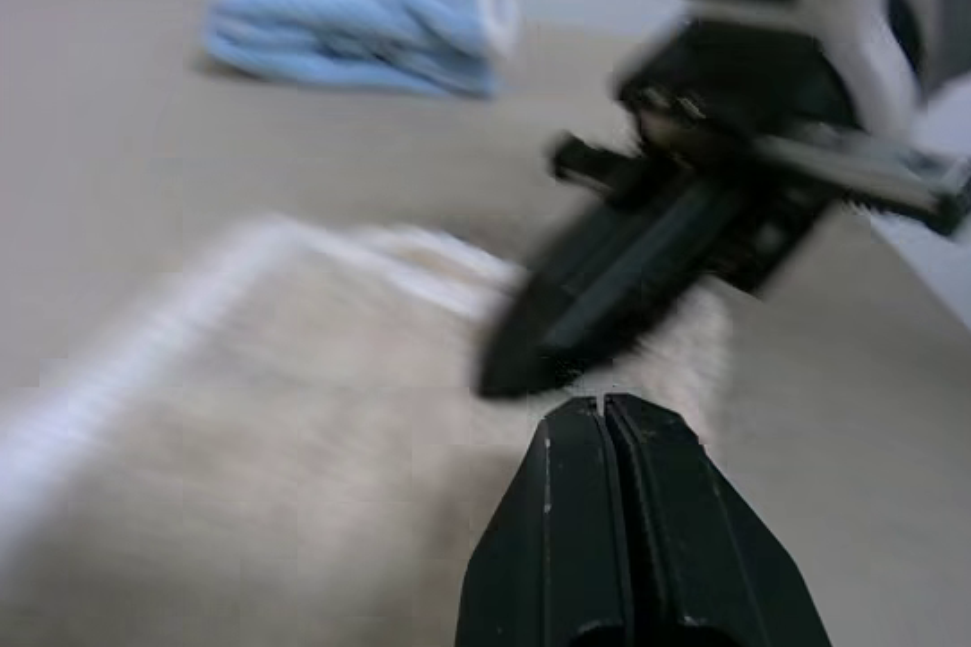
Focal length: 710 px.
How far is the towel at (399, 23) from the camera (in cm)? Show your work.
Actual size ≈ 15.4 cm
Edges: (210, 11), (517, 32)
Size in the image = √((517 - 210)² + (32 - 11)²) = 308 px
Distance = focal length × actual size / size in the image = 710 × 15.4 / 308 = 35.5 cm
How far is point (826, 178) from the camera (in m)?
0.144
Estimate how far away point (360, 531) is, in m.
0.111
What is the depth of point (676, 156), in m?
0.167
